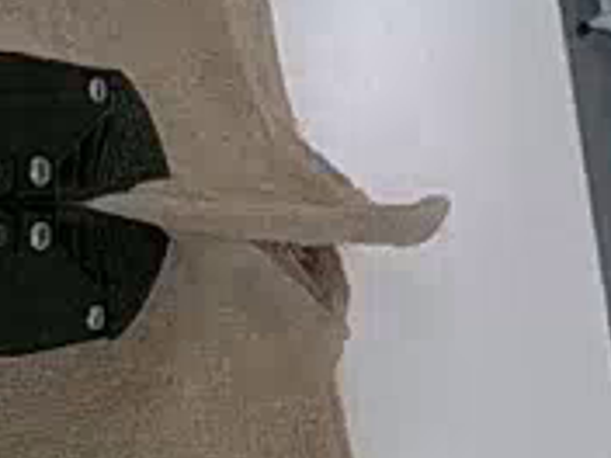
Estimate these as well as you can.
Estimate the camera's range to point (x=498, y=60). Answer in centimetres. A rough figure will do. About 43 centimetres.
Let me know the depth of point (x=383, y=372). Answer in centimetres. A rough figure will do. About 32 centimetres.
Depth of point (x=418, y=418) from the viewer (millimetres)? About 325 millimetres.
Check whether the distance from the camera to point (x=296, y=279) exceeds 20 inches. No.
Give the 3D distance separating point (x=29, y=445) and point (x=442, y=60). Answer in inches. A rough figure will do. About 11 inches.
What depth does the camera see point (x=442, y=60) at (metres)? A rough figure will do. About 0.41 metres.
